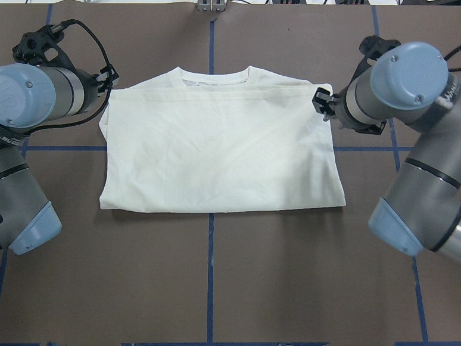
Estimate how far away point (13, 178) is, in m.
0.56
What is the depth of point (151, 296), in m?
0.79
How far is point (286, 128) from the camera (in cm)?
89.2
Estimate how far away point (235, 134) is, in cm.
90.1
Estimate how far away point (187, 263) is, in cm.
81.3
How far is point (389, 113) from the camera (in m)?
0.56
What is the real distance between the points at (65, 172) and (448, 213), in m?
0.71
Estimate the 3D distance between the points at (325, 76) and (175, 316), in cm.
63.5
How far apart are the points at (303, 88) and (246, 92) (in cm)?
12.9
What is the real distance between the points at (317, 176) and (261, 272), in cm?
23.1
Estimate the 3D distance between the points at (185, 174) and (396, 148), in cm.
46.1
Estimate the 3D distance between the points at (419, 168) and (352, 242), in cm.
32.2
